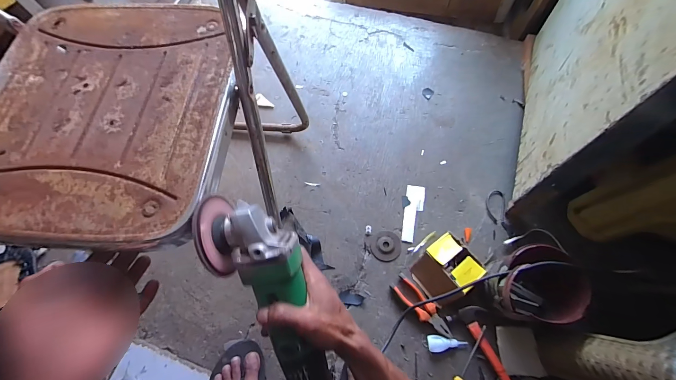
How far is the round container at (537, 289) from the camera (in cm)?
59.4
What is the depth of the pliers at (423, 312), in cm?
65.6
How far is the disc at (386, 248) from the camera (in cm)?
72.4
